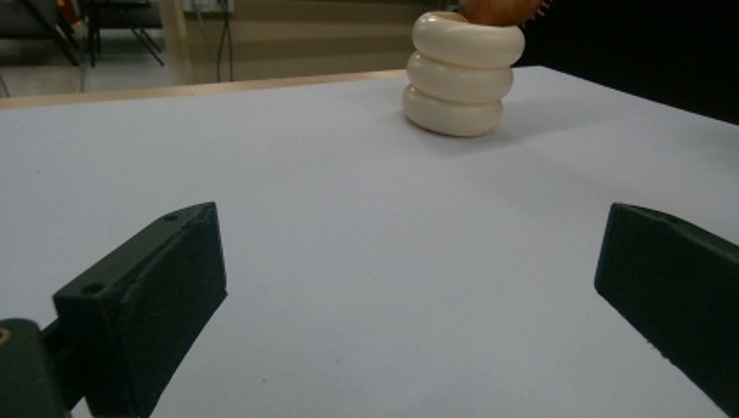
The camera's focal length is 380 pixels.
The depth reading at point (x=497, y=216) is 10.4 in.
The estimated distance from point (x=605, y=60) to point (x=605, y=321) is 33.0 in.
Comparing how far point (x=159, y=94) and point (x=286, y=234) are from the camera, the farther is point (x=159, y=94).
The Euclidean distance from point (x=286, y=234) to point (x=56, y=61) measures 142.3 in.
